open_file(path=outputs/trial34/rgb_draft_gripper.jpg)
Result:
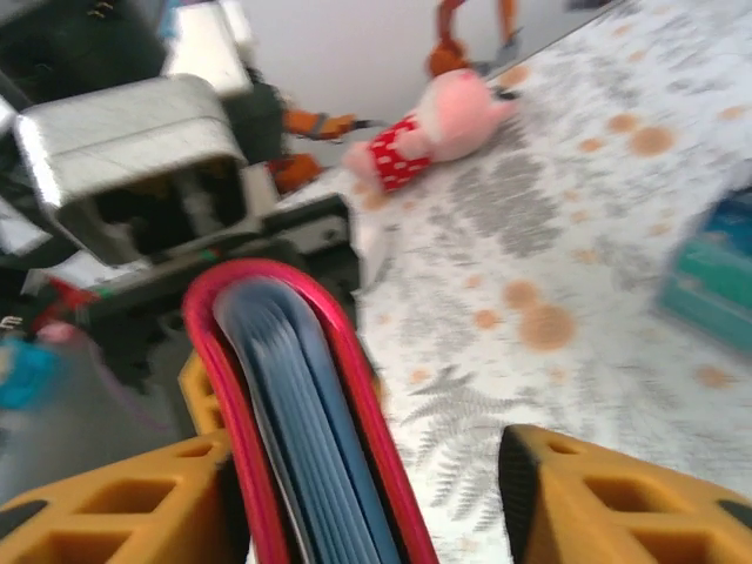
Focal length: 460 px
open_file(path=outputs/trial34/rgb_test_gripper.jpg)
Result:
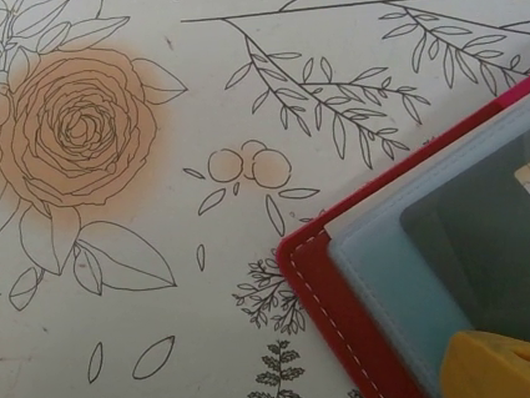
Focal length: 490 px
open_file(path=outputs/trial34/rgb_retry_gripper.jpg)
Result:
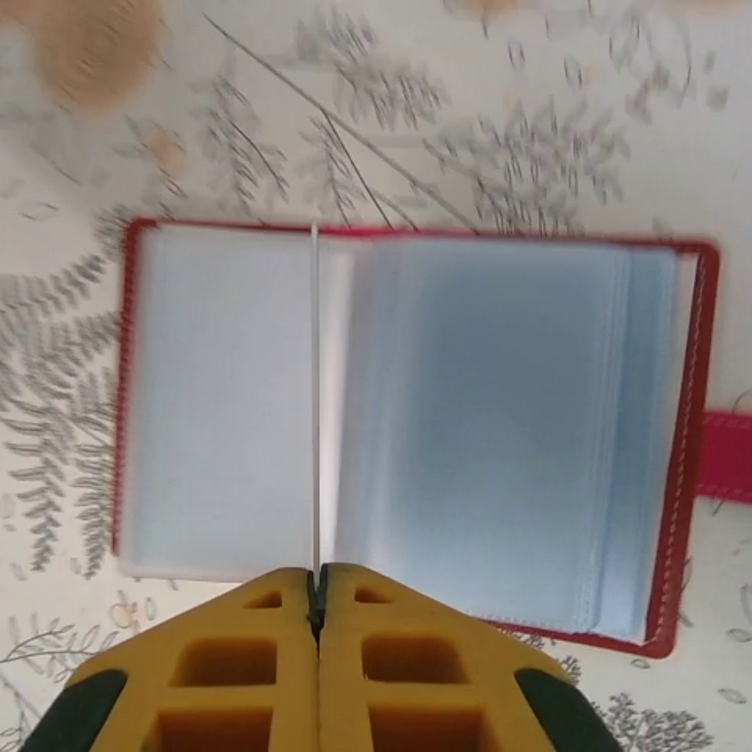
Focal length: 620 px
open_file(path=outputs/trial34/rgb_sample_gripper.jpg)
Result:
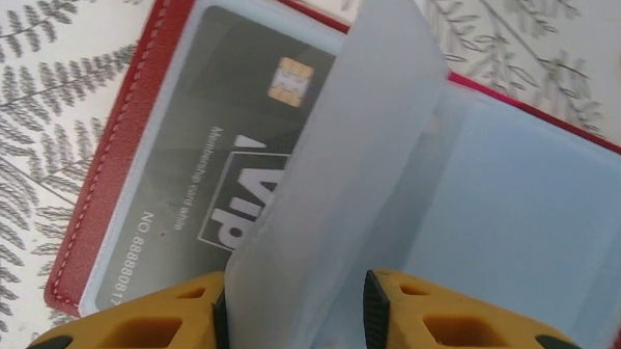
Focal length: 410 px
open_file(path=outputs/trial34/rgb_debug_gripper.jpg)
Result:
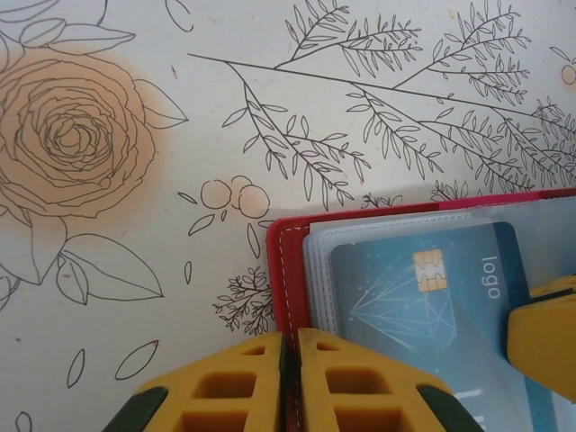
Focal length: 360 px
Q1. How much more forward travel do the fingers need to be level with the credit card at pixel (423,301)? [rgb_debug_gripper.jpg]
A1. 0.008m

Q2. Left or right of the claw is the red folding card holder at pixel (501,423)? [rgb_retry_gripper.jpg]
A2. right

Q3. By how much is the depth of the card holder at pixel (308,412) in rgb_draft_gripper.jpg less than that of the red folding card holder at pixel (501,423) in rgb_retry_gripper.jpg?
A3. 0.084m

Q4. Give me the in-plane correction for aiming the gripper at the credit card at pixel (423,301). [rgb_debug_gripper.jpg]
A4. right 0.036m, up 0.009m

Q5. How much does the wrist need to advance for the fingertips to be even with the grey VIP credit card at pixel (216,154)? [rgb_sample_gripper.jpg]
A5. 0.027m

